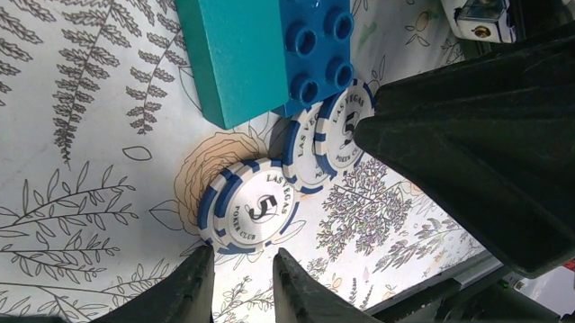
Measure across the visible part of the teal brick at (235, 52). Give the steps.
Physical size: about 2.7 cm
Edge pixels: (189, 58), (282, 47)
Apparent size = sqrt((282 - 189)^2 + (58 - 47)^2) = 94 px
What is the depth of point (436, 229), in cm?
27.8
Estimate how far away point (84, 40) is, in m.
0.09
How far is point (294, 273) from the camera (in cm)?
11.0
